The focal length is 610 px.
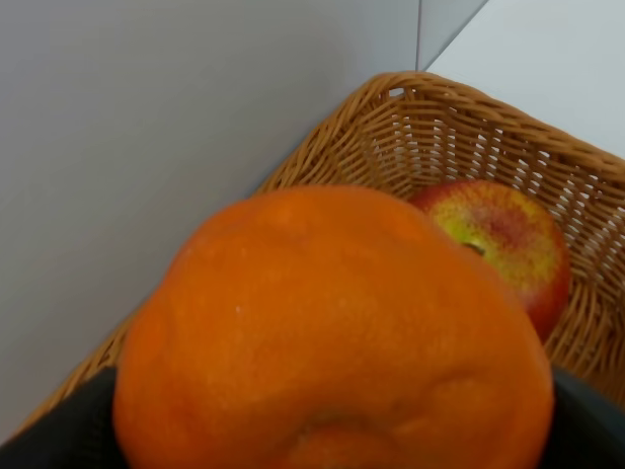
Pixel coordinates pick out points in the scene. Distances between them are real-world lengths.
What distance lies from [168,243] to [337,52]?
121 millimetres

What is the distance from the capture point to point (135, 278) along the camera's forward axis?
27.9 cm

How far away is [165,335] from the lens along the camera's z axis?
0.269ft

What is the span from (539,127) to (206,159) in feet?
0.492

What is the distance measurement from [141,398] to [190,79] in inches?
6.82

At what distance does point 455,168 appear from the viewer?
31.3 cm

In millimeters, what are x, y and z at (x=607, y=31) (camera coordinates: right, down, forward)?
(176, -121, 372)

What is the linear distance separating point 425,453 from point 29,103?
0.538 feet

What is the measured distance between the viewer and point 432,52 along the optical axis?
37.9 cm

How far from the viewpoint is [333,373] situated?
0.075 meters

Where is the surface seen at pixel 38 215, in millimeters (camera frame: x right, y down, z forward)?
(-96, -7, 217)

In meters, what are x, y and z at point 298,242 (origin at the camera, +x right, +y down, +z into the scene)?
(-0.002, 0.001, 0.083)

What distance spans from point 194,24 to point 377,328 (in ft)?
0.573

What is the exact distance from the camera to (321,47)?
0.285 m

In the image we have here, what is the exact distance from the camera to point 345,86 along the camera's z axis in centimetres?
31.8

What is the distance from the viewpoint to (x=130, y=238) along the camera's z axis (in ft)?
0.859

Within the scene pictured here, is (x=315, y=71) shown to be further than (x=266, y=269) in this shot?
Yes

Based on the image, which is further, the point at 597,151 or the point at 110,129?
the point at 597,151

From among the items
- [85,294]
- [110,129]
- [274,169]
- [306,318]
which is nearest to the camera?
[306,318]

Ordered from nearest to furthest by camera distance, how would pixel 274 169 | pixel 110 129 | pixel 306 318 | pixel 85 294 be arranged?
1. pixel 306 318
2. pixel 110 129
3. pixel 85 294
4. pixel 274 169

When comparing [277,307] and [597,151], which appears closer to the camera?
[277,307]

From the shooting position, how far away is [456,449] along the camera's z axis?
80 millimetres

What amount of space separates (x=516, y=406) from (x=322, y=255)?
3.3cm
